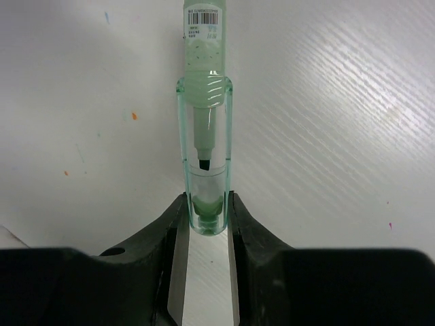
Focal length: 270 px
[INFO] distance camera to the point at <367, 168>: 167 mm
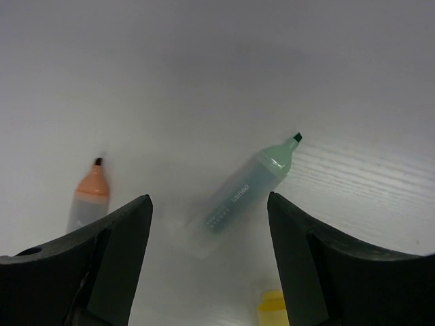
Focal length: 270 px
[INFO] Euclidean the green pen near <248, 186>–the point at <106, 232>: 110 mm
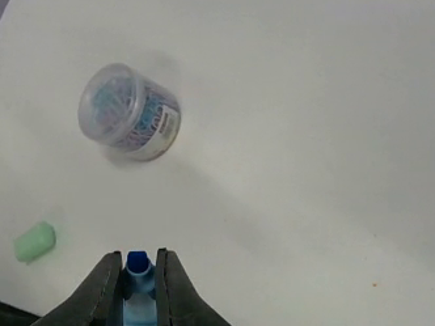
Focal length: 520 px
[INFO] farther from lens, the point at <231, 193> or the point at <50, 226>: the point at <50, 226>
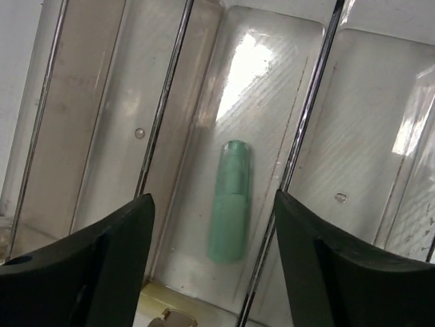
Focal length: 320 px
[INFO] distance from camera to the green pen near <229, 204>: 226 mm
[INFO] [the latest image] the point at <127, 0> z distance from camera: 248 mm
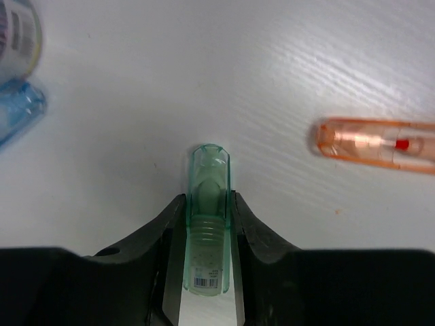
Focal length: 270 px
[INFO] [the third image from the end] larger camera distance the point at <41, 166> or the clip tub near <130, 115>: the point at <41, 166>
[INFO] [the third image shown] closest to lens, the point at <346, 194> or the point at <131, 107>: the point at <346, 194>
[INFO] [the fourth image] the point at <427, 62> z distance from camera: 200 mm
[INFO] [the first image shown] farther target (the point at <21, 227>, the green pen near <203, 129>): the point at <21, 227>
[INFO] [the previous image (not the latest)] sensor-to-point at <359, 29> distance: 211 mm
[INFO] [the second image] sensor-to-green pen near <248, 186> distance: 185 mm
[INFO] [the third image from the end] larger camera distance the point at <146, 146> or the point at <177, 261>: the point at <146, 146>
